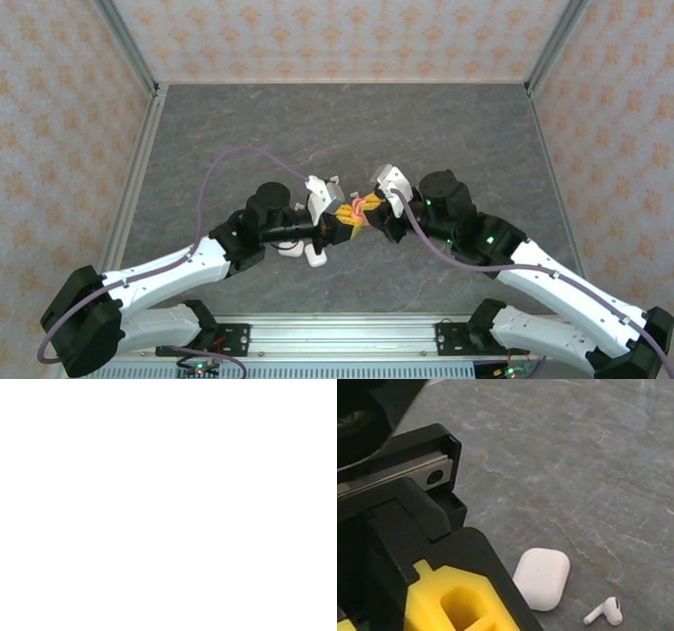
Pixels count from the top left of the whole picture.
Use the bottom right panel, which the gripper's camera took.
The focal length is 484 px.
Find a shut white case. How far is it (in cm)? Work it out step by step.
Position in the image: (543, 578)
Endpoints: (515, 570), (565, 586)
Apparent size = sqrt((565 - 515)**2 + (586 - 570)**2) = 52 px
Real size ~ 4.5 cm
Depth = focal length * real size / apparent size = 484 * 4.5 / 52 = 41.9 cm
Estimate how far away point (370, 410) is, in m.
0.079
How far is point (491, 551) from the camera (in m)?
0.131
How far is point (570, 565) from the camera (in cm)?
43.9
